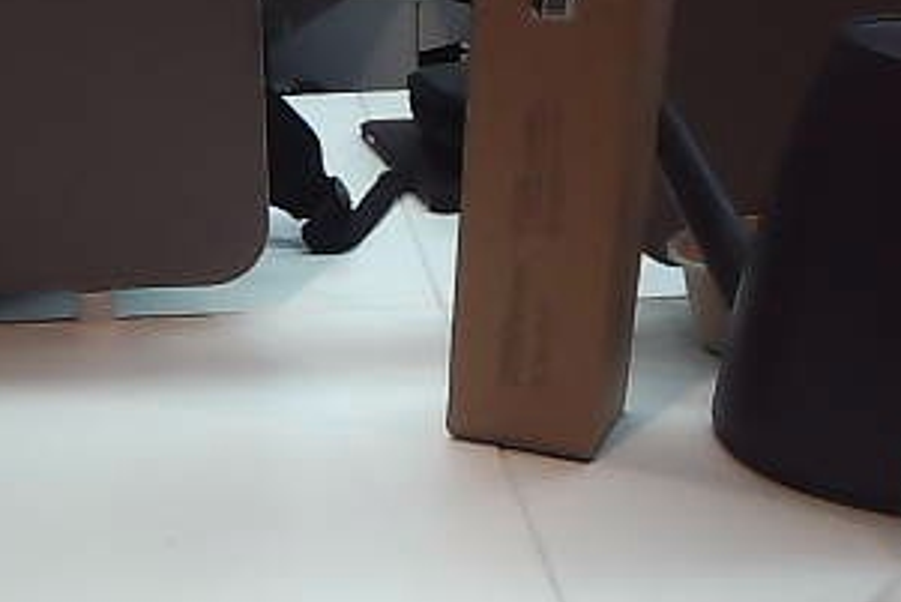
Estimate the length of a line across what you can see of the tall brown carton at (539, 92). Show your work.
True span ≈ 7.5 cm
Edge pixels: (471, 87), (659, 102)
Span in the image = √((659 − 471)² + (102 − 87)²) = 189 px
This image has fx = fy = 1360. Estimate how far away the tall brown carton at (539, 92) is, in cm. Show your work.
Distance from the camera = focal length × true span ÷ span in the image = 1360 × 7.5 ÷ 189 = 54.0 cm
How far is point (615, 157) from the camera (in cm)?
54.5
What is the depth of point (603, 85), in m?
0.535
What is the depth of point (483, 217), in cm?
57.9
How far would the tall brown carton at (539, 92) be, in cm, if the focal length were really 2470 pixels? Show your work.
Distance from the camera = focal length × true span ÷ span in the image = 2470 × 7.5 ÷ 189 = 98.0 cm
